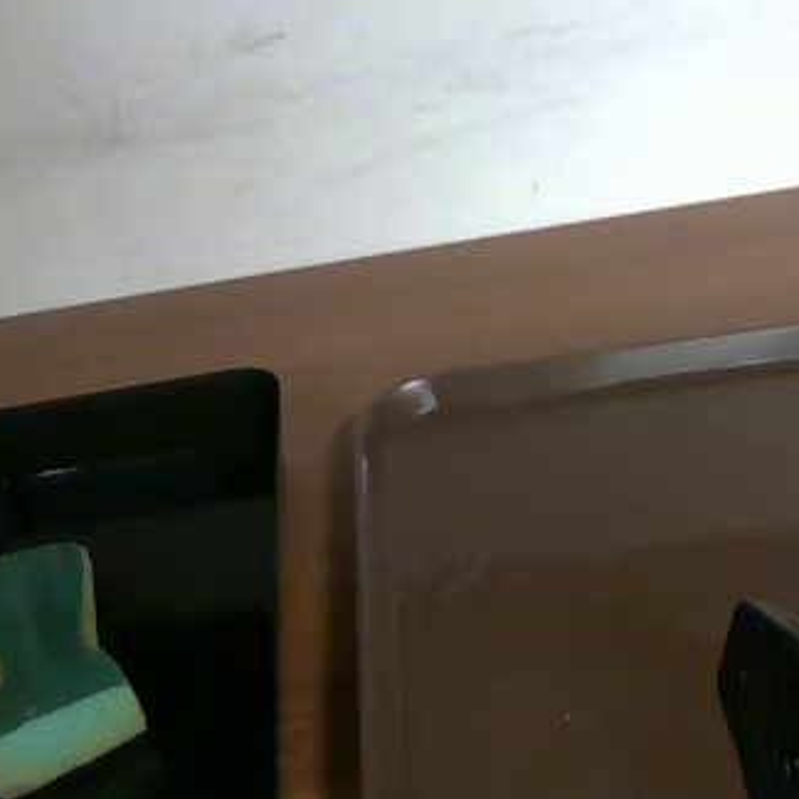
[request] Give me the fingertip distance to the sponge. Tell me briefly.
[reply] Roughly 0.211 m.
